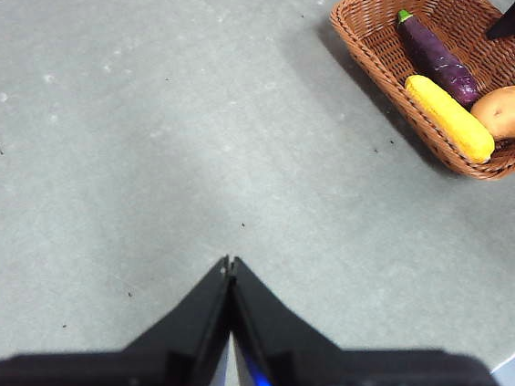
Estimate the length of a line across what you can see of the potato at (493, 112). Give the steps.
True span ≈ 5.4 cm
Opposite edges: (493, 91), (493, 137)
Span in the image = 137 - 91 = 46 px
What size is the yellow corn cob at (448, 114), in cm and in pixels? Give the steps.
True span ≈ 12.9 cm
Opposite edges: (410, 76), (490, 156)
Span in the image = √((490 - 410)² + (156 - 76)²) = 113 px
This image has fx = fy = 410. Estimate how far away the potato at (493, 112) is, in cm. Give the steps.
Depth = focal length × true span / span in the image = 410 × 5.4 / 46 = 48.1 cm
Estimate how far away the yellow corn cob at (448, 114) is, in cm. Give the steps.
Depth = focal length × true span / span in the image = 410 × 12.9 / 113 = 46.8 cm
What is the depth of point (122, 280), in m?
0.460
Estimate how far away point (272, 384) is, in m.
0.070
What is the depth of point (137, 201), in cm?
50.2
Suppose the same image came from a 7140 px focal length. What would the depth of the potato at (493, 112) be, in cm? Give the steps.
Depth = focal length × true span / span in the image = 7140 × 5.4 / 46 = 838.2 cm
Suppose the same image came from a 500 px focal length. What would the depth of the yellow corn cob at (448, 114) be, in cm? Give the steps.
Depth = focal length × true span / span in the image = 500 × 12.9 / 113 = 57.1 cm
